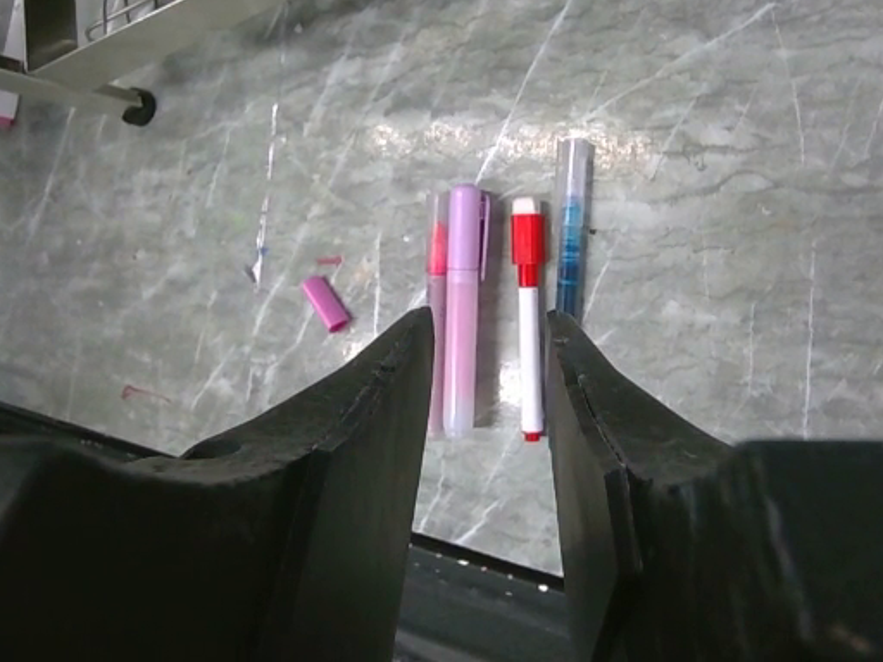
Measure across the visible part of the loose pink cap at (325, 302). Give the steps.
Real span ≈ 3.3 cm
Endpoints: (310, 278), (344, 330)
Span in pixels = √((344 - 310)² + (330 - 278)²) = 62 px
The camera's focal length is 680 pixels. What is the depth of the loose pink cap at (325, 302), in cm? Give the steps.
Distance = focal length × real span / span in pixels = 680 × 3.3 / 62 = 36.2 cm
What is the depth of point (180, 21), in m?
0.321
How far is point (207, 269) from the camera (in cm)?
39.5
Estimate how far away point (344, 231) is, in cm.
36.0
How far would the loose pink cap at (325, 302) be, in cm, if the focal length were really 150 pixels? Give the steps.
Distance = focal length × real span / span in pixels = 150 × 3.3 / 62 = 8.0 cm
